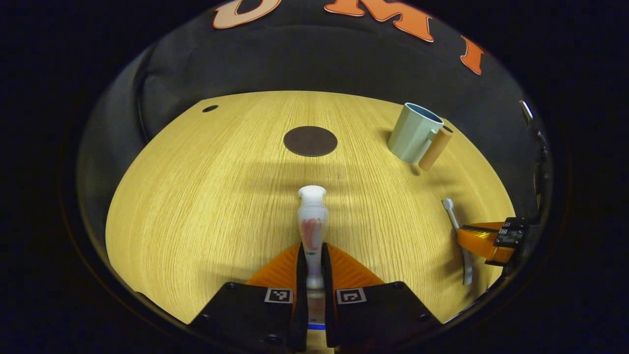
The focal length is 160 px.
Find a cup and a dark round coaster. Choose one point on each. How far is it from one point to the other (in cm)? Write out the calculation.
Cup: at (412, 133), depth ≈ 22.9 cm
Dark round coaster: at (309, 141), depth ≈ 29.7 cm
Offset in the image plane ≈ 18.3 cm
Depth offset = 29.7 - 22.9 = 6.8 cm
Straight-line distance = sqrt(offset in the image plane^2 + depth offset^2) = sqrt(18.3^2 + 6.8^2) = 19.5 cm
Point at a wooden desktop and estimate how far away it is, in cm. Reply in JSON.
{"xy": [207, 196], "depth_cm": 20.2}
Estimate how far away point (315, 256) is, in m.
0.118
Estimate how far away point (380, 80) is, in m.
0.447
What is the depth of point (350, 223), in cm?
19.3
